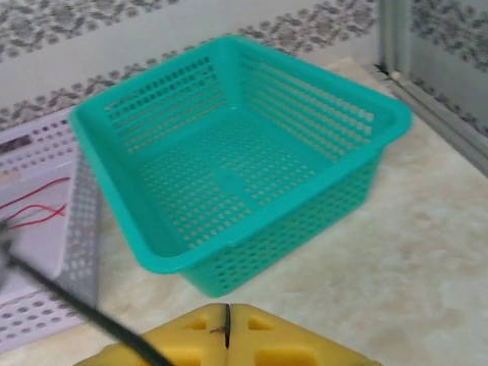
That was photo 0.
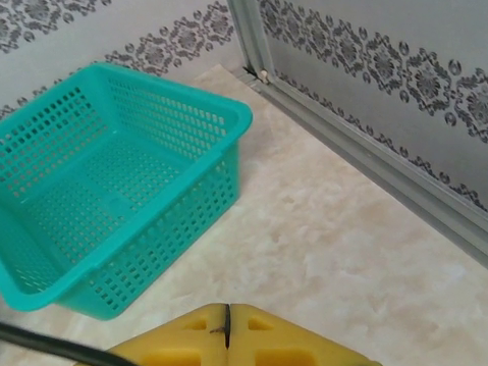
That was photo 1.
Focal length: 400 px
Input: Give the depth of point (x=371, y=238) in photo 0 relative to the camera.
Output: 38.8 cm
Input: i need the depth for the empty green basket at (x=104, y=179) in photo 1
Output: 54.3 cm
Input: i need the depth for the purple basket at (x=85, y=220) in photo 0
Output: 43.0 cm
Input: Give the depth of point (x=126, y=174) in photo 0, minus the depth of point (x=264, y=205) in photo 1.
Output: 9.3 cm
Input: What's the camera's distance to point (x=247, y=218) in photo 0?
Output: 29.5 cm
